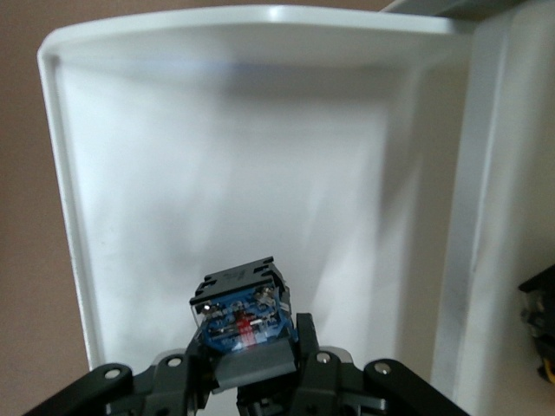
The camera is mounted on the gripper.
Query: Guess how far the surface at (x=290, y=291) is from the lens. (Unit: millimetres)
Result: 210 millimetres
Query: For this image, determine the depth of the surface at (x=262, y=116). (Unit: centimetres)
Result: 17.9 centimetres
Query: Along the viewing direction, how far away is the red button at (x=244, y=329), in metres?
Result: 0.129 metres
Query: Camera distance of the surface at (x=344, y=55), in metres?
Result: 0.149 metres
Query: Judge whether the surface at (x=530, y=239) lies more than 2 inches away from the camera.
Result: yes
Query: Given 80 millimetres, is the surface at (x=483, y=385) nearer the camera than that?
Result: no
